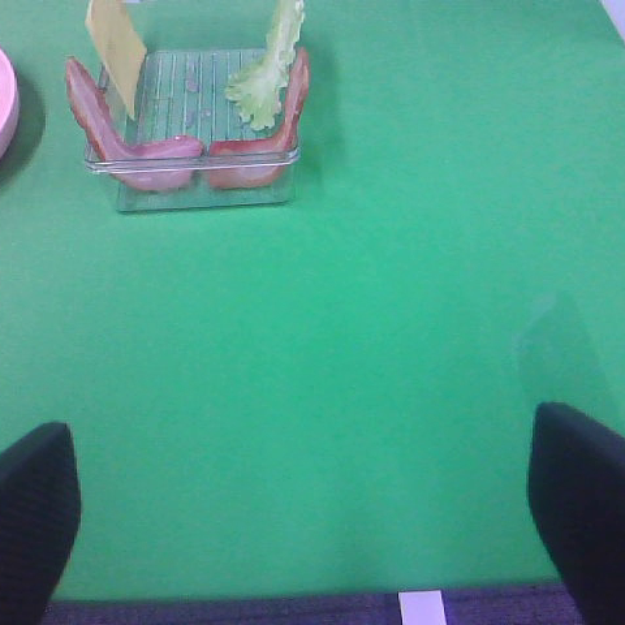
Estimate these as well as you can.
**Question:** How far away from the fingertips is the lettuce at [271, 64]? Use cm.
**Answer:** 41.4 centimeters

